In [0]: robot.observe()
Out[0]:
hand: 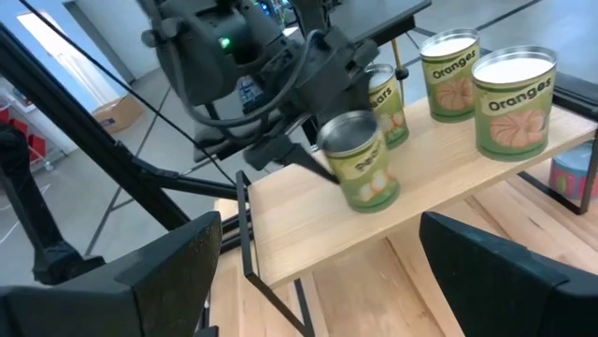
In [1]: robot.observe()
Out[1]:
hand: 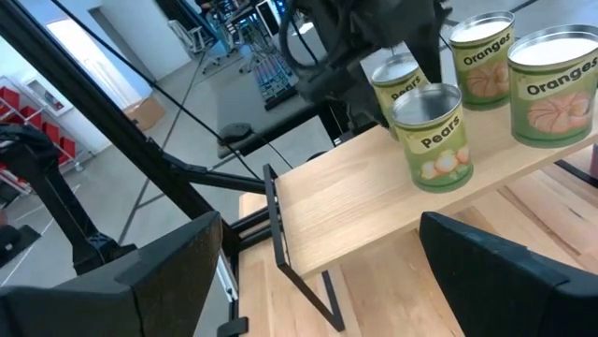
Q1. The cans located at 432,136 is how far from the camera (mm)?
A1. Roughly 291 mm

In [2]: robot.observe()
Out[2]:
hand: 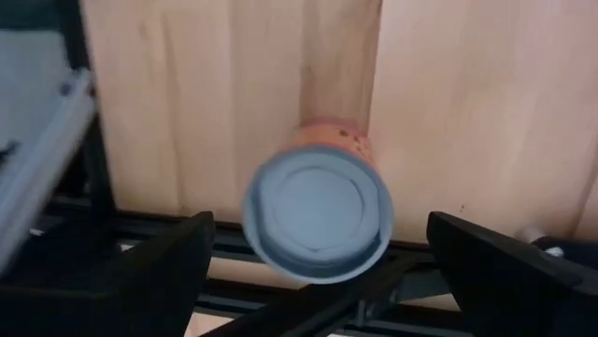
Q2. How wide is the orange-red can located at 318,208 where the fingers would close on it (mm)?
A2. Roughly 61 mm

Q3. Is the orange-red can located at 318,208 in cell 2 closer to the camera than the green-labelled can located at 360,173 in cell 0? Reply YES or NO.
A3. YES

